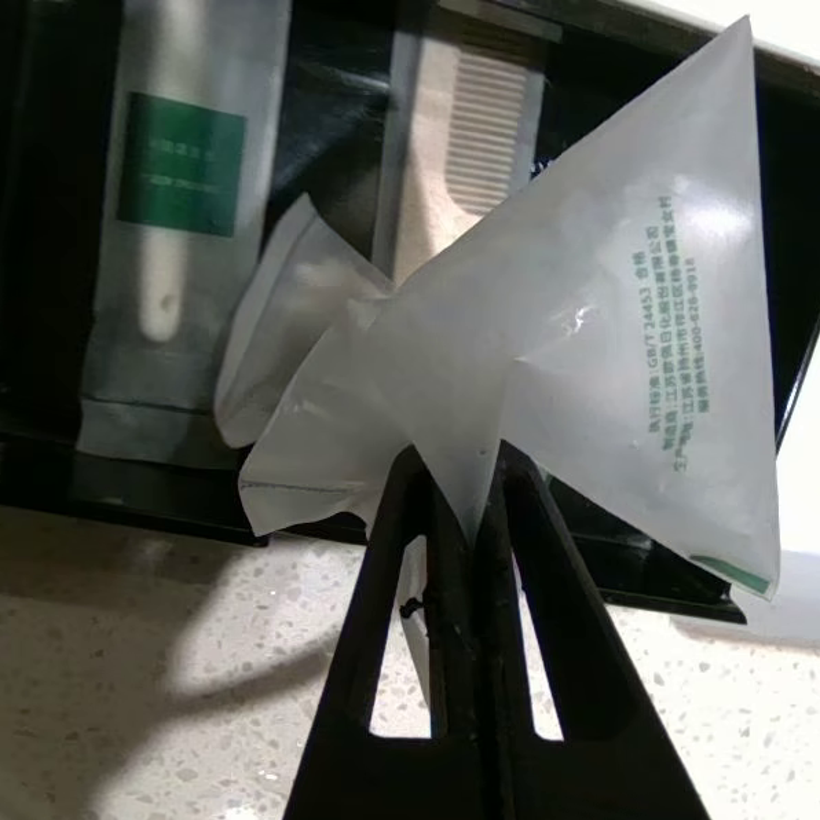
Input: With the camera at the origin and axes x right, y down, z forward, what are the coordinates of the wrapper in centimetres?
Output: 2.3, -9.2, 22.8
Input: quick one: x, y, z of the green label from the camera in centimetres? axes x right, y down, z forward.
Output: -4.9, -7.1, 21.3
